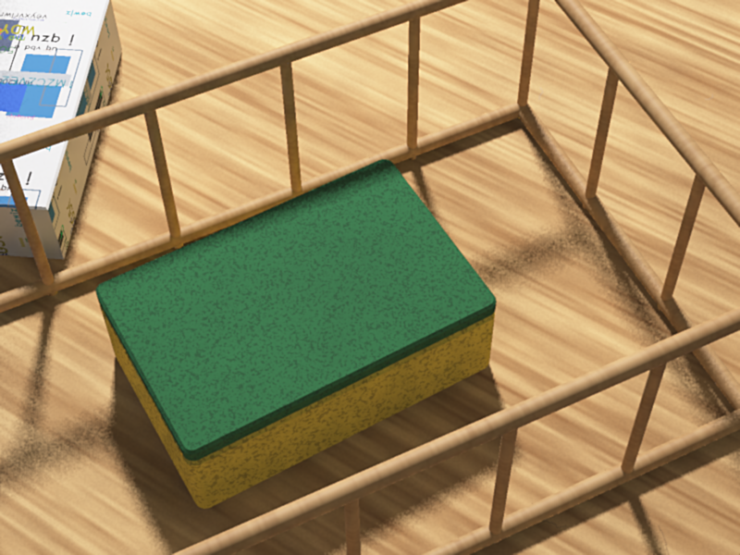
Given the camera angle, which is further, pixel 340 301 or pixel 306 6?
pixel 306 6

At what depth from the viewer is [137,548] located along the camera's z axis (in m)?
0.422

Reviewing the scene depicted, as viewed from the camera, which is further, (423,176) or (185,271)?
(423,176)

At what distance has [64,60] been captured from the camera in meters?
0.504

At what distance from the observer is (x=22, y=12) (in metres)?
0.520

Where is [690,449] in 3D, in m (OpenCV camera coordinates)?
(0.104, 0.055, 0.434)

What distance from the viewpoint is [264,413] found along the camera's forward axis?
40.5cm

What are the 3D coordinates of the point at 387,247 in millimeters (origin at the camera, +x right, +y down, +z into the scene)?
(6, -10, 440)

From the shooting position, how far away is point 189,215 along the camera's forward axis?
0.499 meters

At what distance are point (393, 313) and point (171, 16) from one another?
20.3 cm

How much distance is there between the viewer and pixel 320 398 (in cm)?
41.2

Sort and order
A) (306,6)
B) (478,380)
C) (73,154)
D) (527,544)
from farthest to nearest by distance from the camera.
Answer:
1. (306,6)
2. (73,154)
3. (478,380)
4. (527,544)

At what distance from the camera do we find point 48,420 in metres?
0.449

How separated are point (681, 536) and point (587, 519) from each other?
2.9 centimetres

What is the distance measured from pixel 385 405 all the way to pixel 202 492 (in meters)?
0.066

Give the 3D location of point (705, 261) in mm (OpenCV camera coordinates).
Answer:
(121, -6, 484)

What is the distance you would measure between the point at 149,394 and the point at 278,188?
0.118 meters

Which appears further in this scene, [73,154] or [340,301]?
[73,154]

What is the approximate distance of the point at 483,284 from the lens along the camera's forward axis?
431mm

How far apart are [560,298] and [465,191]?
5.8 centimetres

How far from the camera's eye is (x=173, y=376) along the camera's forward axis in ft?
1.354

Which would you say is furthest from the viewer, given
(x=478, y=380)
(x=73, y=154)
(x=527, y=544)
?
(x=73, y=154)

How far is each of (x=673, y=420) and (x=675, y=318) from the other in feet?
0.122
